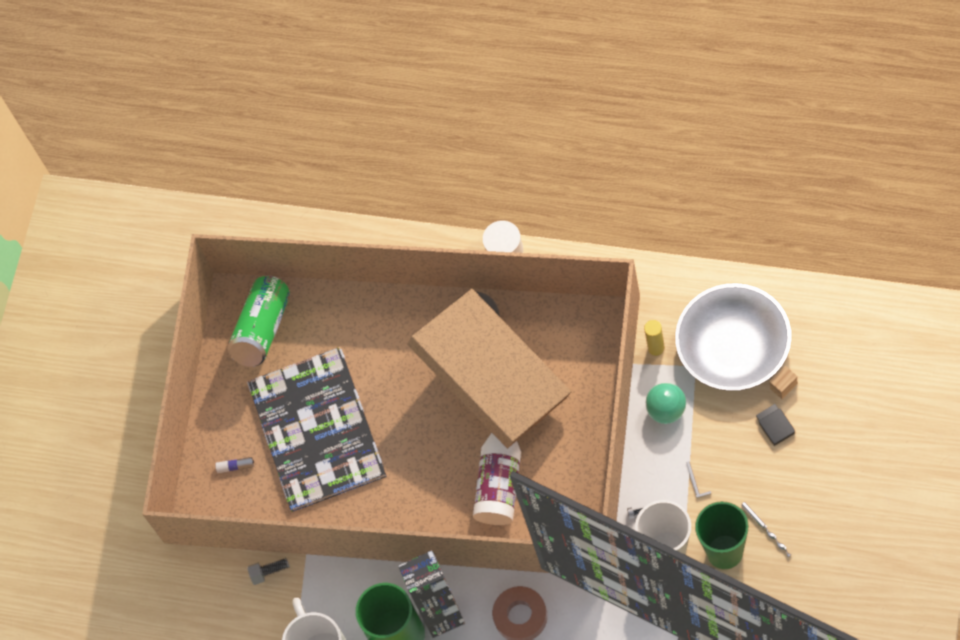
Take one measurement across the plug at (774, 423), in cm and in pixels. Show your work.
Actual size ~ 4.8 cm
Edge pixels: (765, 409), (785, 439)
Size in pixels = sqrt((785 - 765)**2 + (439 - 409)**2) = 36 px
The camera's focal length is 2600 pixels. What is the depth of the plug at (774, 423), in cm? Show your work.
Depth = focal length * actual size / size in pixels = 2600 * 4.8 / 36 = 346.7 cm
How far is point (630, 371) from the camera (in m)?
3.461
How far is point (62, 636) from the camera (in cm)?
344.1
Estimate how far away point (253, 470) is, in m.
3.494
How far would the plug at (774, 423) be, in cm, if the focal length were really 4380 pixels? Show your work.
Depth = focal length * actual size / size in pixels = 4380 * 4.8 / 36 = 584.0 cm
